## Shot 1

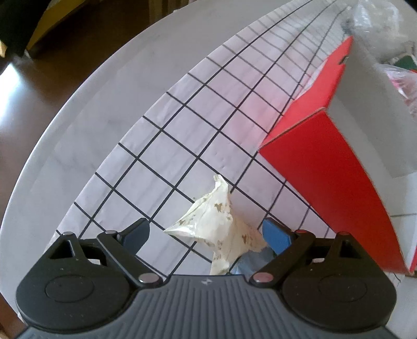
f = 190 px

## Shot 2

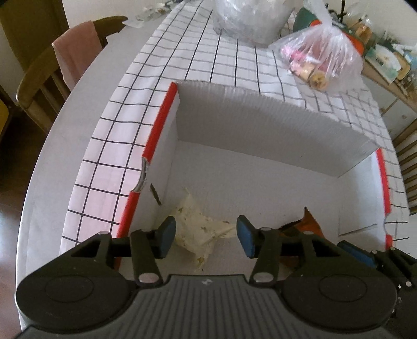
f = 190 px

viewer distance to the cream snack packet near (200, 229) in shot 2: 18.5 cm
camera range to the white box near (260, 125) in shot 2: 21.5 cm
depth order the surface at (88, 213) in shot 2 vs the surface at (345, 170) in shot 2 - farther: the surface at (345, 170) in shot 2
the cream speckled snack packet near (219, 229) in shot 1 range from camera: 13.4 cm
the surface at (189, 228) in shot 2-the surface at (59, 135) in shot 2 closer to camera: the surface at (189, 228) in shot 2
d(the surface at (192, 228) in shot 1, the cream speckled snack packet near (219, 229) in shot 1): 2.0 cm
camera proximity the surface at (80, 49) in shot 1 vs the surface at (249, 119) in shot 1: the surface at (249, 119) in shot 1
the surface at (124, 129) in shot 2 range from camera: 27.0 cm
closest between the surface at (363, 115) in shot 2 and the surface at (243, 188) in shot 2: the surface at (243, 188) in shot 2
